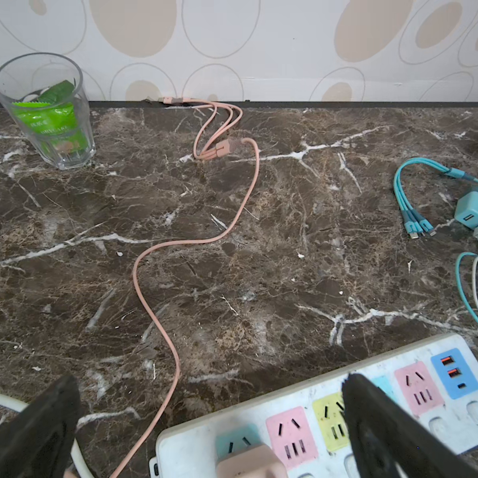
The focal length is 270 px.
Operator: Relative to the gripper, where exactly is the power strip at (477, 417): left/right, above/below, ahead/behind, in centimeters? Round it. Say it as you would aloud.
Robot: twenty-three centimetres right / fourteen centimetres down / eight centimetres forward
